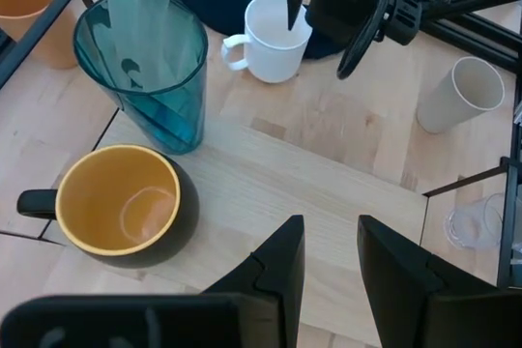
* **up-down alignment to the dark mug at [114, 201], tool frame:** 7.1 centimeters down
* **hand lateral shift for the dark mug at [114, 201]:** 19.6 centimeters left
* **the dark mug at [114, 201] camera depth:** 30.4 centimeters
